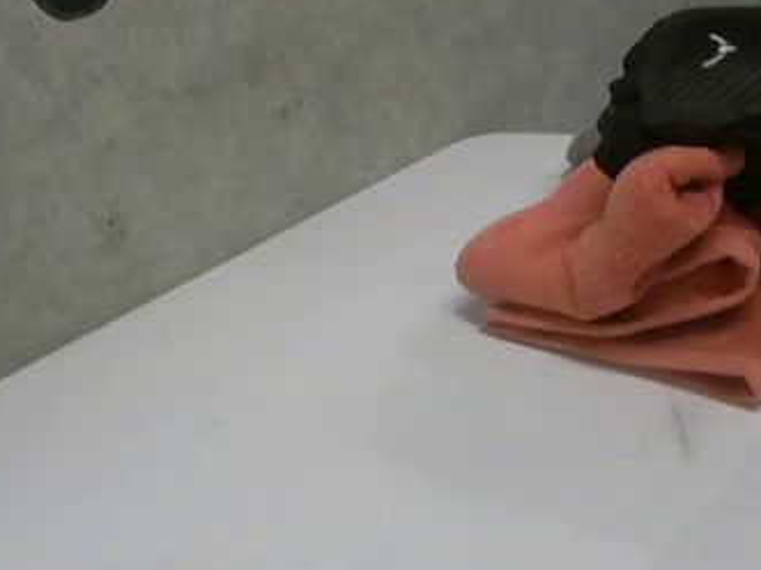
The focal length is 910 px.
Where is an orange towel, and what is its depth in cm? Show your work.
Pixel: (635, 272)
Endpoints: (631, 367), (693, 148)
Apparent size = √((693 − 631)² + (367 − 148)²) = 228 px
Real size ≈ 12.1 cm
Distance = focal length × real size ÷ apparent size = 910 × 12.1 ÷ 228 = 48.3 cm
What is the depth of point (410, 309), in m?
0.626
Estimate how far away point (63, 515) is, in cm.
48.3
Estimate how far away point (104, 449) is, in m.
0.542
